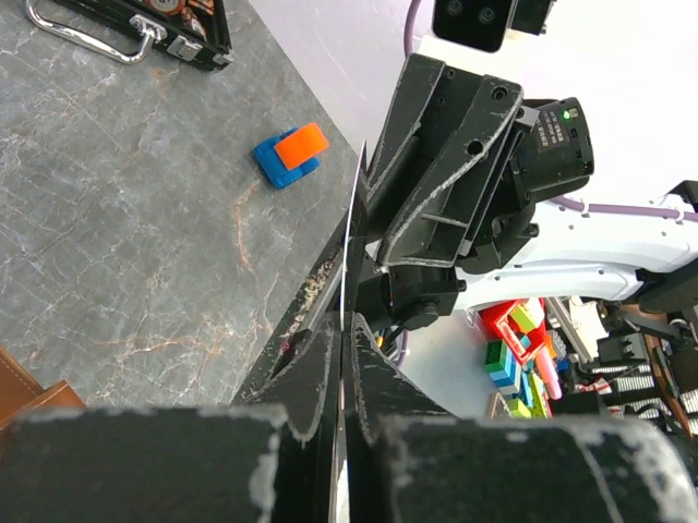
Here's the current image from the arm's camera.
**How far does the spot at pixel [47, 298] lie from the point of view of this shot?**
12.8 inches

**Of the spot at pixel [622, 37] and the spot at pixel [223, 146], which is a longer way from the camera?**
The spot at pixel [622, 37]

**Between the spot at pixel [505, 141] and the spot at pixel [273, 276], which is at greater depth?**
The spot at pixel [273, 276]

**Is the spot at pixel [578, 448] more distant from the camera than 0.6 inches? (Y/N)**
Y

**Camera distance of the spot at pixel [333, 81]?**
28.5 inches

